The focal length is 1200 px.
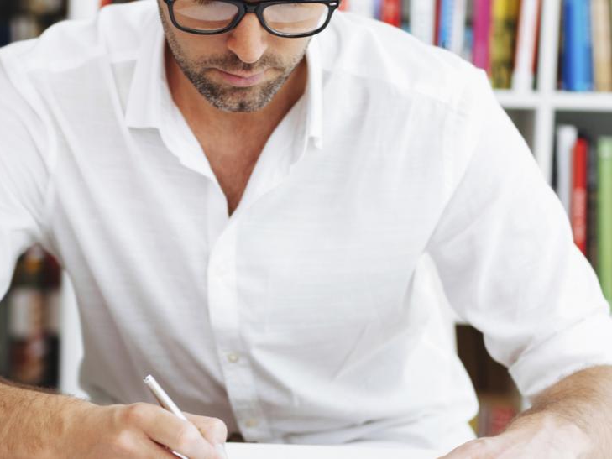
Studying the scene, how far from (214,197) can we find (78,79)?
23 cm

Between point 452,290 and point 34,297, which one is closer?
point 452,290

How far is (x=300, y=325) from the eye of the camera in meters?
1.47

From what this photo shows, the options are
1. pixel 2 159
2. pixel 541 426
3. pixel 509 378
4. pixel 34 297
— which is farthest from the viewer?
pixel 34 297

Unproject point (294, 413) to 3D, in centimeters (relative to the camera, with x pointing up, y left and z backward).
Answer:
(-23, 2, -153)

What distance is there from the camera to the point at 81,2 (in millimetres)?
2060

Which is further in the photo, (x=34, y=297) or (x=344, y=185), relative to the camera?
(x=34, y=297)

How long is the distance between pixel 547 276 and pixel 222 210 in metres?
0.38

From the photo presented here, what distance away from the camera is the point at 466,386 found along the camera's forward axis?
1672mm

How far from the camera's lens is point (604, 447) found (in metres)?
1.15

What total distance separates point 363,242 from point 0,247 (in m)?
0.43

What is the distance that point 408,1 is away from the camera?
6.95 feet

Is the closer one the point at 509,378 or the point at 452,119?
the point at 452,119

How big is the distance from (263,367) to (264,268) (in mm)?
131

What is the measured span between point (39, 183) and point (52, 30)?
0.72ft

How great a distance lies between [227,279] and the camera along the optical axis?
1427 millimetres

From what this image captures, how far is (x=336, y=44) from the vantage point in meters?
1.49

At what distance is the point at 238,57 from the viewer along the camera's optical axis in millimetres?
1280

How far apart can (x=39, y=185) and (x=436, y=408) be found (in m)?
0.59

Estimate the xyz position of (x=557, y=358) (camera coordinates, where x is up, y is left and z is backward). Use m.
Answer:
(-0.14, -0.27, -1.36)

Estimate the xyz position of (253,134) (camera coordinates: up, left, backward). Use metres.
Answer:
(0.11, 0.06, -1.45)

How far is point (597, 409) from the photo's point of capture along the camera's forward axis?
4.00 ft

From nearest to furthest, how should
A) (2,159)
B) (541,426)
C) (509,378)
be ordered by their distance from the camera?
(541,426)
(2,159)
(509,378)
